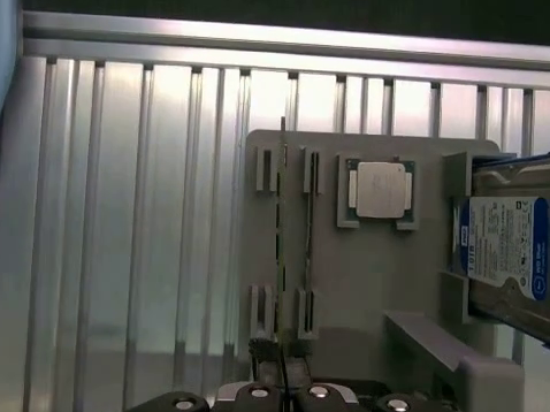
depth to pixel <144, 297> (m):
0.365
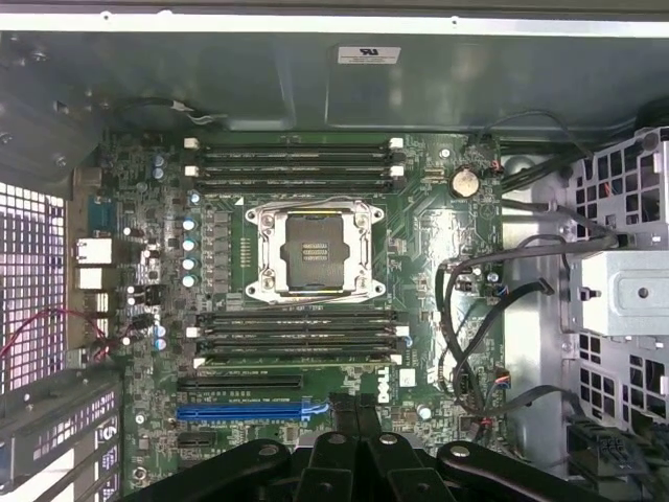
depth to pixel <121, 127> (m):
0.289
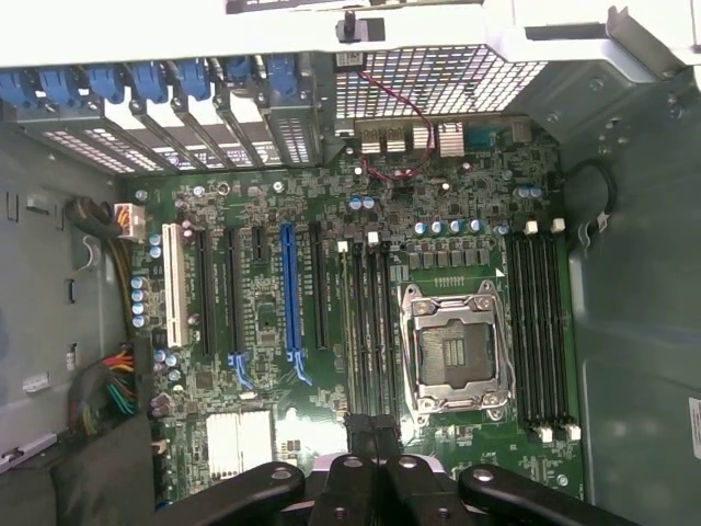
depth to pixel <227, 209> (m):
0.317
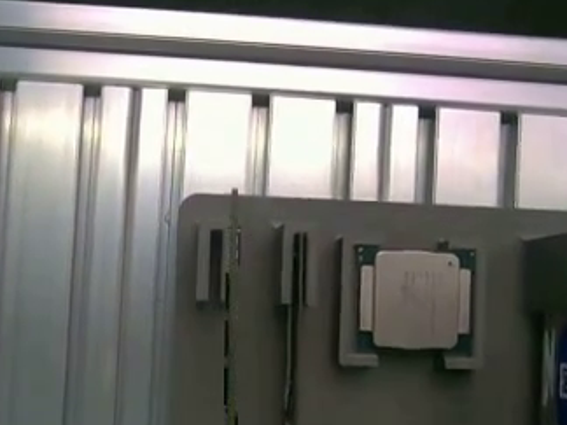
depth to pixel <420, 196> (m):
0.341
